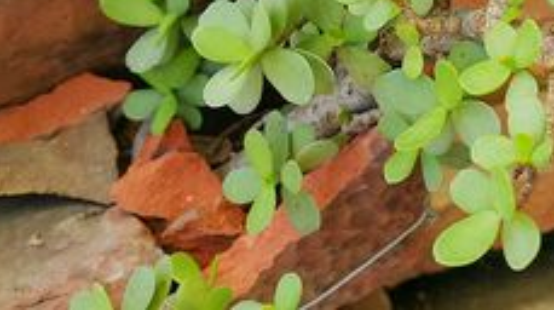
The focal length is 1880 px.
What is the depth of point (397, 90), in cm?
84.5
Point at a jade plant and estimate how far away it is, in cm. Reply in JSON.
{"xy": [497, 44], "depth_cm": 80.7}
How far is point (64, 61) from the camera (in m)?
0.97
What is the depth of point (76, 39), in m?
0.97
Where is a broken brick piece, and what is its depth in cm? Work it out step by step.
Position in the image: (180, 204)
Opposite edges: (129, 170), (233, 238)
Size in pixels = √((233 - 129)² + (238 - 170)²) = 124 px
Physical size ≈ 6.2 cm
Depth = focal length · physical size / size in pixels = 1880 · 6.2 / 124 = 94.0 cm
